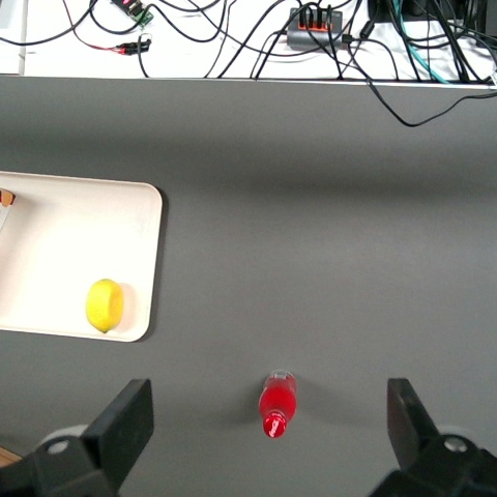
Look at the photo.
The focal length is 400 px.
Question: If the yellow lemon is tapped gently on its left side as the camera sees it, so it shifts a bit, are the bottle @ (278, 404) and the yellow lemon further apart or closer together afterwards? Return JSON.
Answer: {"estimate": "closer together"}

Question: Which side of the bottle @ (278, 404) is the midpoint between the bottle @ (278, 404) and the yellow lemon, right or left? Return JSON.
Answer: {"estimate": "left"}

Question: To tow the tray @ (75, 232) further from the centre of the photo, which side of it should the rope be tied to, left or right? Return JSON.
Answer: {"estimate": "left"}

